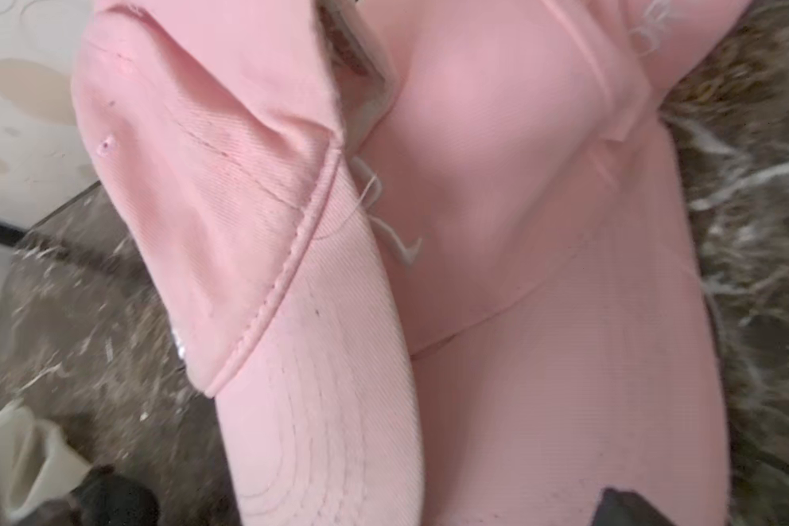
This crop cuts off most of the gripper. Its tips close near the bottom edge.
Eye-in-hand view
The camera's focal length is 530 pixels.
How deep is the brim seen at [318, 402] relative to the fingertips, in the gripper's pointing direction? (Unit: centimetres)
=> Close to 5.5 centimeters.
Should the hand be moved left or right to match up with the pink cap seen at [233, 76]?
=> left
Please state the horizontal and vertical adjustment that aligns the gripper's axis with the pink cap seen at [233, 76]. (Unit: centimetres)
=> Shift 3.0 centimeters to the left and 5.5 centimeters up.
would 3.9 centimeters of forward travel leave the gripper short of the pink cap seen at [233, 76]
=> Yes
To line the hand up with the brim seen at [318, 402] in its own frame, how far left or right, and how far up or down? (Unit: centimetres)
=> The sideways and vertical offset from the gripper's axis to the brim seen at [318, 402] is 0.7 centimeters to the left and 2.7 centimeters down.
